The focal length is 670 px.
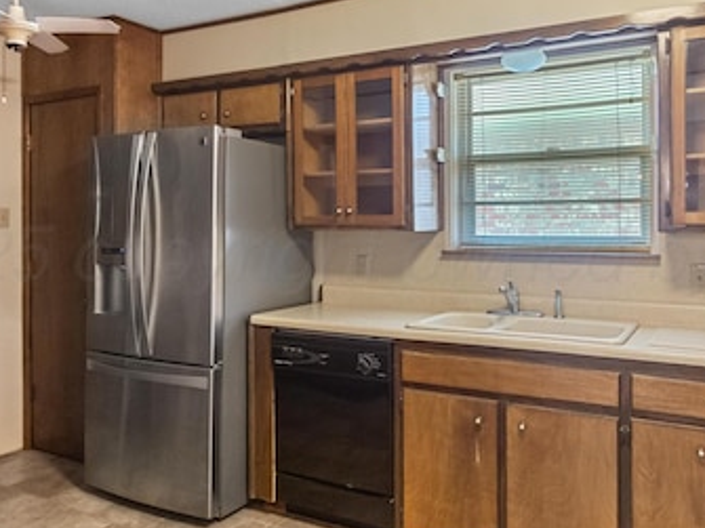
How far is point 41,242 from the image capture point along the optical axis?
4011 mm

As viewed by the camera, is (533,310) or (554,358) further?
(533,310)

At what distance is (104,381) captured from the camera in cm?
337

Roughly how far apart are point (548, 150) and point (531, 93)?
0.28m

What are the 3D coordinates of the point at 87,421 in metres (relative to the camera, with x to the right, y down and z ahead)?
(-1.34, 0.80, 3.45)

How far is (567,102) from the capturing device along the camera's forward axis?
303cm

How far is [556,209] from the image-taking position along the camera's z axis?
309 centimetres

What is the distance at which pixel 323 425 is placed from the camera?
2.99 m

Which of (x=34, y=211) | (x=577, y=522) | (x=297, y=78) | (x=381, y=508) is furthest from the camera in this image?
(x=34, y=211)

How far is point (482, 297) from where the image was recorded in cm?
317

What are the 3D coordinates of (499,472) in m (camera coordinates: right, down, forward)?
(0.57, 0.80, 2.57)

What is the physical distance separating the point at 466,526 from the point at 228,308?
139 cm

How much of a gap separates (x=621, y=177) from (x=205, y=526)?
2.43 metres

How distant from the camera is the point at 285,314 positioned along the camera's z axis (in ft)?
10.5

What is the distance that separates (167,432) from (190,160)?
1.26 m

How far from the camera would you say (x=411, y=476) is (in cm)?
277

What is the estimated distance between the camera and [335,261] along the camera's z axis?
3616mm

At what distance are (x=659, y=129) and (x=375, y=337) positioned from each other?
138 cm

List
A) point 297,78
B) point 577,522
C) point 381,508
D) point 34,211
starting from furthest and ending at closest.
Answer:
point 34,211
point 297,78
point 381,508
point 577,522

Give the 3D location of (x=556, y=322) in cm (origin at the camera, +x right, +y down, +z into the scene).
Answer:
(87, 25, 285)

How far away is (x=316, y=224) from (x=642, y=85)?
161cm

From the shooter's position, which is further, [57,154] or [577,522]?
[57,154]

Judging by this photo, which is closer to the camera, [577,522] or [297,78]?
[577,522]
